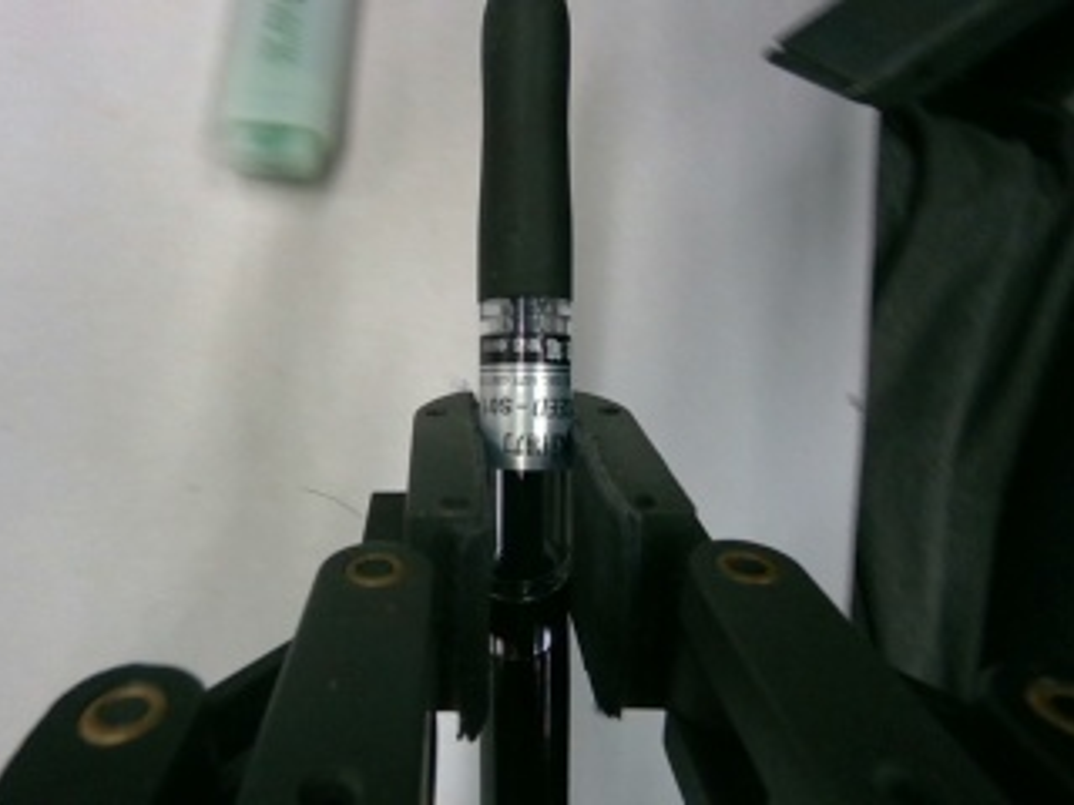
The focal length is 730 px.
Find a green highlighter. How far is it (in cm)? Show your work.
Pixel: (290, 45)
Endpoints: (226, 78), (342, 93)
Span in the image = √((342 − 226)² + (93 − 78)²) = 117 px
Real span ≈ 2.6 cm
Distance = focal length × real span ÷ span in the image = 730 × 2.6 ÷ 117 = 16.2 cm
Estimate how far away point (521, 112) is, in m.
0.101
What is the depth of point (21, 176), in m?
0.166
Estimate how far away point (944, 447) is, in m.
0.247
